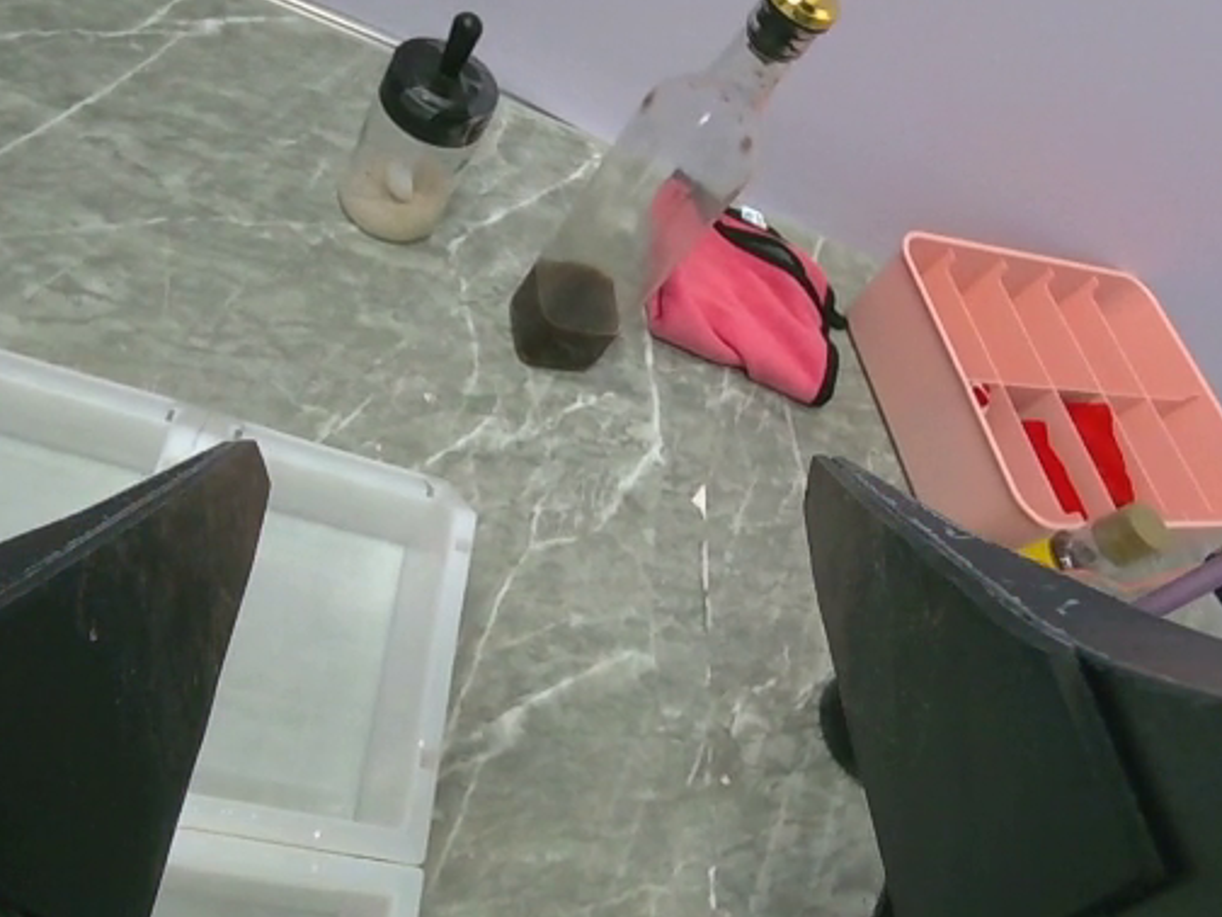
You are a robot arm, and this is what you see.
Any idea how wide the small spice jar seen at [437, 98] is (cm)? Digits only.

6.0

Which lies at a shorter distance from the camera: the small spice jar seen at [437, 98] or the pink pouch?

small spice jar

